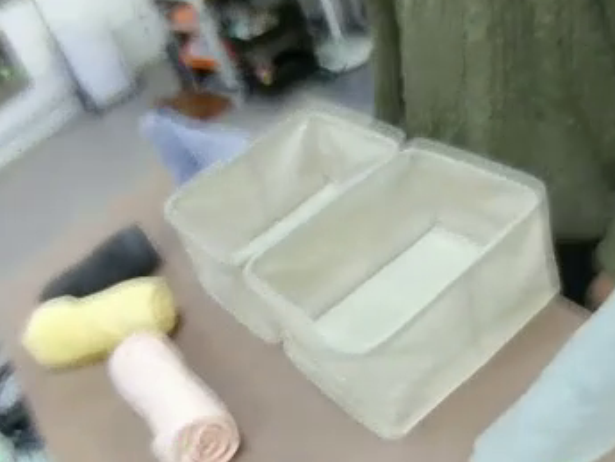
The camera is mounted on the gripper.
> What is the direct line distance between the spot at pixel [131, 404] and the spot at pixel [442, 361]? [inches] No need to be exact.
I get 17 inches.
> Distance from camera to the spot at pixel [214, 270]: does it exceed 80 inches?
No
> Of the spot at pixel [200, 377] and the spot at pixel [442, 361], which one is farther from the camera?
That would be the spot at pixel [200, 377].
